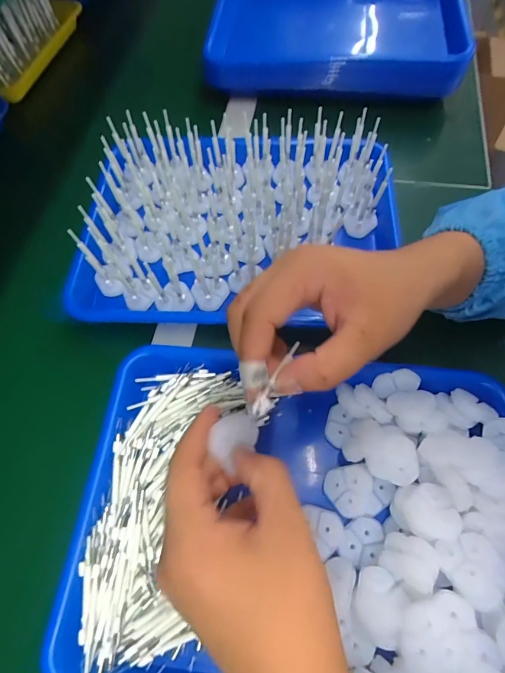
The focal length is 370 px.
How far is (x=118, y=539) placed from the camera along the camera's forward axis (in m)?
0.273

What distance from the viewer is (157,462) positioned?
305 millimetres

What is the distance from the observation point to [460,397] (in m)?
0.316

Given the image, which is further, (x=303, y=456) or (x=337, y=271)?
(x=303, y=456)

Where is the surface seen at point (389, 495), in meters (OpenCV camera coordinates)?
(0.107, 0.125, 0.292)

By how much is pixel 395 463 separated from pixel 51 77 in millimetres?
700

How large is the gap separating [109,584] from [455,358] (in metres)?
0.368

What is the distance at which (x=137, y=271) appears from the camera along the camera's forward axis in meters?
0.409

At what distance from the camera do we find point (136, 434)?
30.7 cm

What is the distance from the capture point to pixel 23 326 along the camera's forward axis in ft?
2.371

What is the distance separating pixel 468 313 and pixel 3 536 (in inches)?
30.64

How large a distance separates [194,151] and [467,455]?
38.5cm

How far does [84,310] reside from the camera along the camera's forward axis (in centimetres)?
35.5

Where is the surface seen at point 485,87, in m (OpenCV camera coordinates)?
(0.608, -0.651, 0.976)

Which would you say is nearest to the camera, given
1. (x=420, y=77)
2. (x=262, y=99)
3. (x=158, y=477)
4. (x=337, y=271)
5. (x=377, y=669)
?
(x=337, y=271)

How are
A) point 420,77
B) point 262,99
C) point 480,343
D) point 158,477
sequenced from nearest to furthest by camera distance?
1. point 158,477
2. point 480,343
3. point 420,77
4. point 262,99

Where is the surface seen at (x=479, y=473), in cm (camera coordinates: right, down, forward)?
(15.8, 9.5, 26.0)

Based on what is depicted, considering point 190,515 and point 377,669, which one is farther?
point 377,669

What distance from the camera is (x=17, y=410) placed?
717mm

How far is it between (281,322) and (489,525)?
7.99 inches

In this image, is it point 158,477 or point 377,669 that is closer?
point 377,669

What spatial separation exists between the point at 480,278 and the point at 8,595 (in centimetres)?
80.0

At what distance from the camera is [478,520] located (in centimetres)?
25.8
